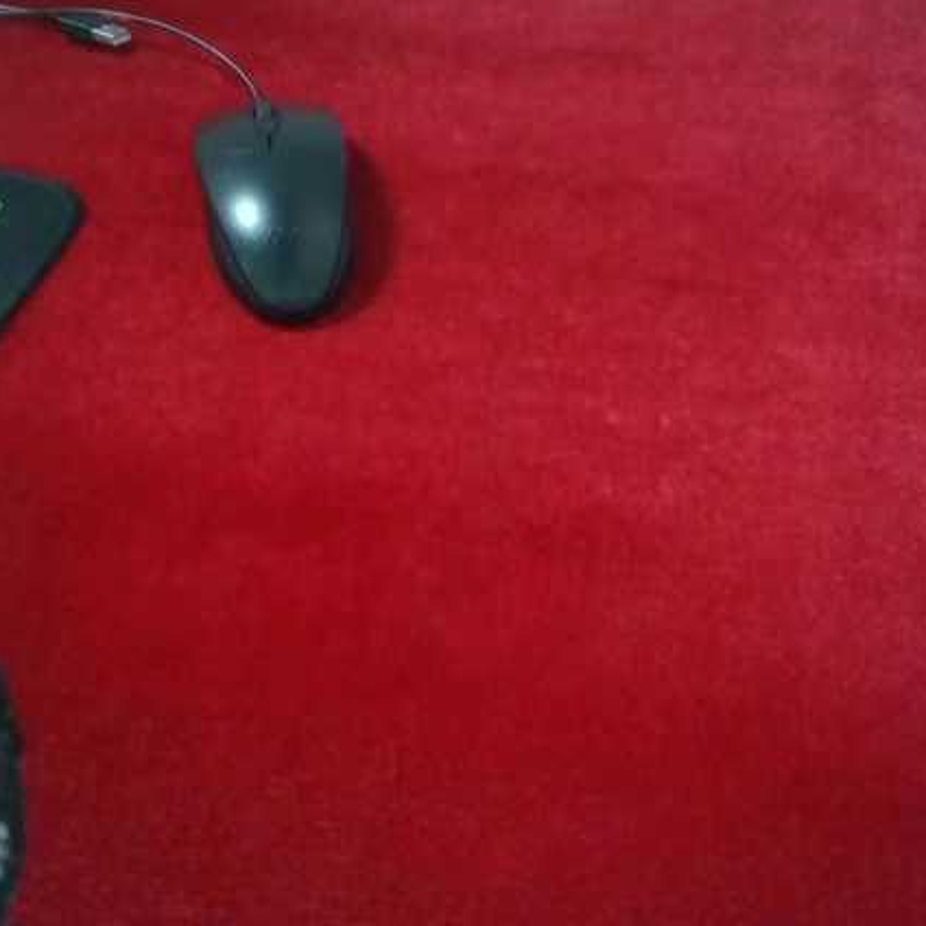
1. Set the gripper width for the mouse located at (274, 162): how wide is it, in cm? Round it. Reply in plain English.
The real width of the mouse located at (274, 162) is roughly 5 cm.
